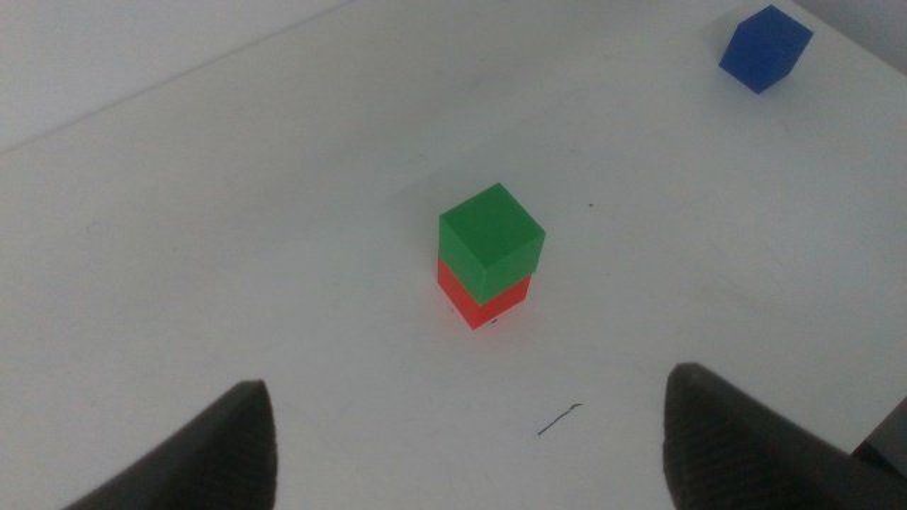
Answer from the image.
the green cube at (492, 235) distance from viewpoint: 40.4 cm
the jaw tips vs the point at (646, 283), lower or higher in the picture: lower
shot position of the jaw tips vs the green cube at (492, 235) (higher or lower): lower
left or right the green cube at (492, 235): right
